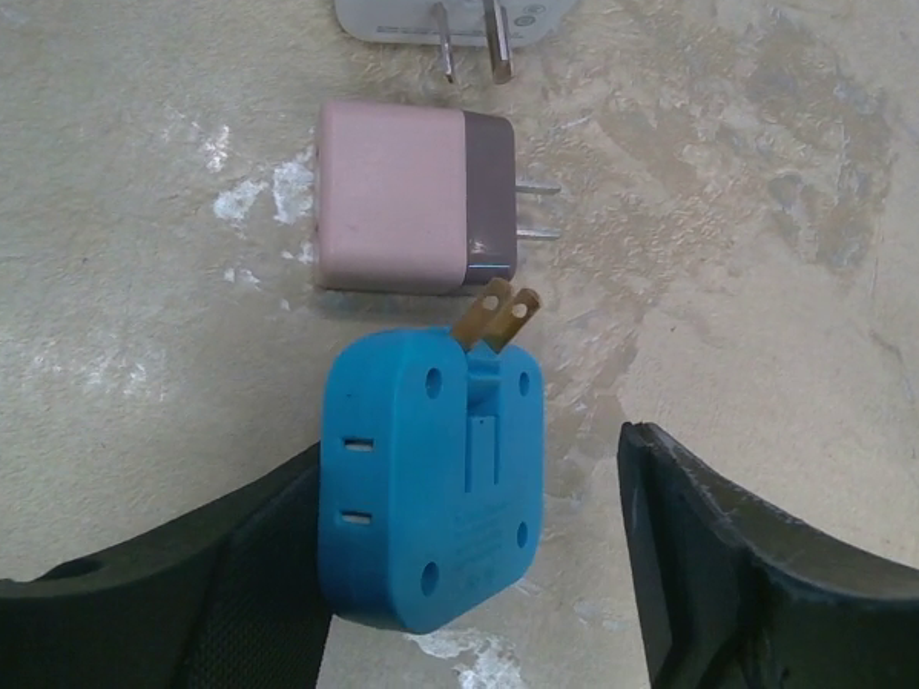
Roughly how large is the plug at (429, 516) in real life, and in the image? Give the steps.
Real size: about 5.2 cm
Endpoints: (427, 631), (434, 329)
Size in the image = sqrt((434 - 427)^2 + (631 - 329)^2) = 302 px
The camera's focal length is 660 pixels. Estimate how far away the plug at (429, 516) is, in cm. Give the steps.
Depth = focal length * real size / size in the image = 660 * 5.2 / 302 = 11.4 cm
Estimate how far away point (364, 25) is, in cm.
15.9
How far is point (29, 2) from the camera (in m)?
0.14
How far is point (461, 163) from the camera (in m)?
0.15
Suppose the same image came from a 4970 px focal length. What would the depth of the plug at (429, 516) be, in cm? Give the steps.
Depth = focal length * real size / size in the image = 4970 * 5.2 / 302 = 85.6 cm
